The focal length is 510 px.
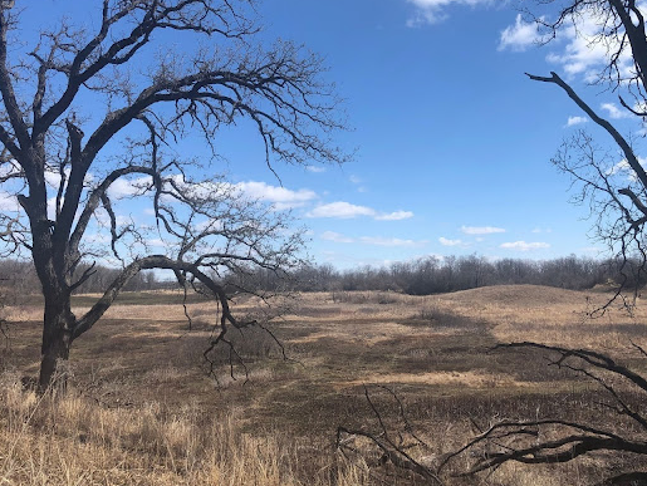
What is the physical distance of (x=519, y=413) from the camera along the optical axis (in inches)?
539

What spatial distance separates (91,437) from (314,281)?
5148 mm

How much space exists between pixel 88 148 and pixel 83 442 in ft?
21.6

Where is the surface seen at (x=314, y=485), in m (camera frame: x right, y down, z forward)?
(-0.09, 2.72, 5.79)

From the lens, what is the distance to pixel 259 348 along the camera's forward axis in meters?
28.0

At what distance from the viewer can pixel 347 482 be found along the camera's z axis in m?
5.59

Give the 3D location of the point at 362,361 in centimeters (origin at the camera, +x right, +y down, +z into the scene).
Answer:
(205, 611, 2637)

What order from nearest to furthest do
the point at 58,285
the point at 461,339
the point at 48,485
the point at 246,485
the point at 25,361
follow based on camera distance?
1. the point at 48,485
2. the point at 246,485
3. the point at 58,285
4. the point at 25,361
5. the point at 461,339

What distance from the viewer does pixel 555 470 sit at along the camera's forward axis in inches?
361

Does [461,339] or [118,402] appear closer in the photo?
[118,402]

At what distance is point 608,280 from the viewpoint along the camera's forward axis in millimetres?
6409

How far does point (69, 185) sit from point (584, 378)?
18.2 m

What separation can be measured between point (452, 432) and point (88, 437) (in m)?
8.23

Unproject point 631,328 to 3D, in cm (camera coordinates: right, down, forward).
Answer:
(2178, 606, 3483)

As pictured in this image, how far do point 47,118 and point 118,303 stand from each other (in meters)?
71.3

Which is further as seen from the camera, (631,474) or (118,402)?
(118,402)

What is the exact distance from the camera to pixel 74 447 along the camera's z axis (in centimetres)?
570

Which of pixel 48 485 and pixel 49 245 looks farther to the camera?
pixel 49 245

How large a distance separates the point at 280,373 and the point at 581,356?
60.7 feet

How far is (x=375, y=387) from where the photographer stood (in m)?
19.3

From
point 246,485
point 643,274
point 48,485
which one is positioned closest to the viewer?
point 48,485

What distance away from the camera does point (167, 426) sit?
865 centimetres

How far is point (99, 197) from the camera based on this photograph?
1189 centimetres
